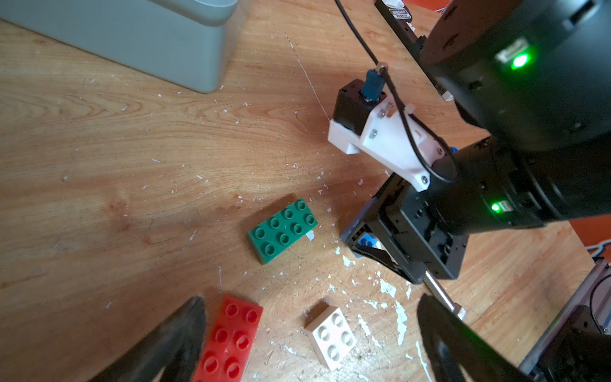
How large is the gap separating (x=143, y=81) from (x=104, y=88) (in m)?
0.033

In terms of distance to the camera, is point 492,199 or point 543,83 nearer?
point 543,83

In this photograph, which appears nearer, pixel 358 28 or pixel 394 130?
pixel 394 130

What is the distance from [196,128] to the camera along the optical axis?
0.225 m

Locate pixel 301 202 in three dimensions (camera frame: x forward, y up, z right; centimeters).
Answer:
(21.6, -1.6, -0.8)

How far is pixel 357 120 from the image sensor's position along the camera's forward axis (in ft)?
0.565

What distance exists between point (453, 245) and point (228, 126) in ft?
0.778

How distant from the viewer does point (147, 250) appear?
0.173m

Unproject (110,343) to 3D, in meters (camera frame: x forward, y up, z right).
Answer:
(0.147, -0.102, -0.137)

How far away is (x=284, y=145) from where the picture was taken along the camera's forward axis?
0.854ft

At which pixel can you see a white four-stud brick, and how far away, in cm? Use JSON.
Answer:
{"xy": [331, 336], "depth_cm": 18.4}

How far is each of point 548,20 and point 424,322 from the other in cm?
11.4

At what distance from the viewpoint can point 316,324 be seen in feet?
0.618

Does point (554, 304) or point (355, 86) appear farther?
point (554, 304)

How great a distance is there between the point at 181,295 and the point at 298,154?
0.174 metres

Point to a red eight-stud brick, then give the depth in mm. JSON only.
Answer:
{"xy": [231, 337], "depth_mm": 159}

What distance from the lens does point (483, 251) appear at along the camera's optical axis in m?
0.332

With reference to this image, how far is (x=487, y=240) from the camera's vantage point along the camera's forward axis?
346mm

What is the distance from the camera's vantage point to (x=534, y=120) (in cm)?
9.5
